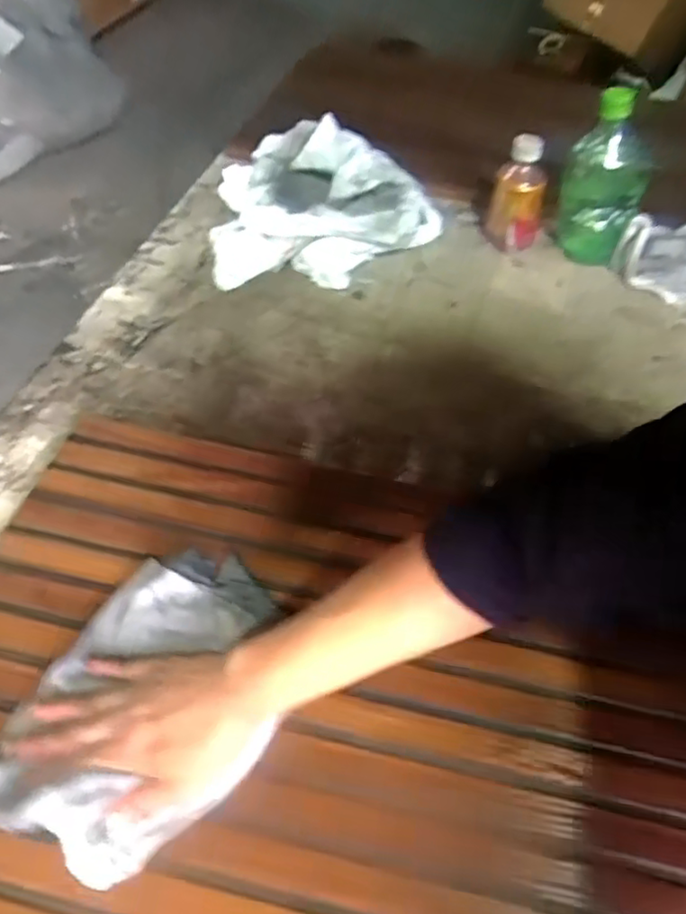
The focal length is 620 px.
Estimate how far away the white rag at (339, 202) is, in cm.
79.8
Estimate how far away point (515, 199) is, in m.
0.746
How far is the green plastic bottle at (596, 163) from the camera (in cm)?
75.9
